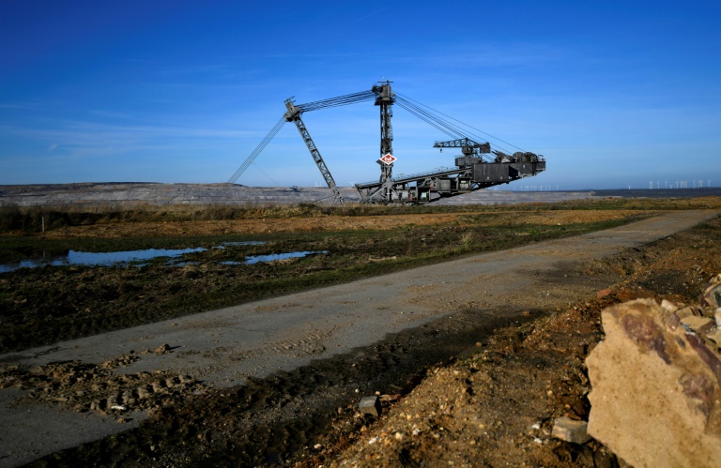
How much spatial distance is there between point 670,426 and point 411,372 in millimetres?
3902

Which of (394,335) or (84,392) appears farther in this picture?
(394,335)

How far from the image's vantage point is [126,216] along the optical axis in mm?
46125

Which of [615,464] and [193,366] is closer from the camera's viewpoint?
[615,464]

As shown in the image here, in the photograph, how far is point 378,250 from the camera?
75.3ft

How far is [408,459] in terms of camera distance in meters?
4.55

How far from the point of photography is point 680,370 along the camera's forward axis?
12.7 ft

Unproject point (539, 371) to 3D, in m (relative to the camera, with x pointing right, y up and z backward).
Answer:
(2.15, -1.66, -6.29)

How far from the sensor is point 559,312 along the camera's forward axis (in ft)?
31.3

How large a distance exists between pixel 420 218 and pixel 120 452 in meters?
40.0

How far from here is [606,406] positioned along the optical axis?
14.0 ft

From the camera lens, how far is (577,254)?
724 inches

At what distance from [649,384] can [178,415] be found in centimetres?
477

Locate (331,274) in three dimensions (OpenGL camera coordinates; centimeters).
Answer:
(-87, -123, -1596)

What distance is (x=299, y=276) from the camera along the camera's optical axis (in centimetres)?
1595

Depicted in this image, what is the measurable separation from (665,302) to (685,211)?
55.5 meters

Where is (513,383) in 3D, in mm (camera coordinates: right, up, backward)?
(1749, -1701, -5965)

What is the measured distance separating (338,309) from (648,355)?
7.54 meters

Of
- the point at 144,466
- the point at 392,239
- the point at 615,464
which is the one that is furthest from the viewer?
the point at 392,239

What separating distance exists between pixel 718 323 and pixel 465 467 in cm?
297

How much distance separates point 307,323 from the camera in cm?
993

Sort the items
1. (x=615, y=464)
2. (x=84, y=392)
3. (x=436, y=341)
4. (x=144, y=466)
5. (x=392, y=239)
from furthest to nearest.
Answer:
(x=392, y=239) → (x=436, y=341) → (x=84, y=392) → (x=144, y=466) → (x=615, y=464)

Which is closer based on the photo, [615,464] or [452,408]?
[615,464]
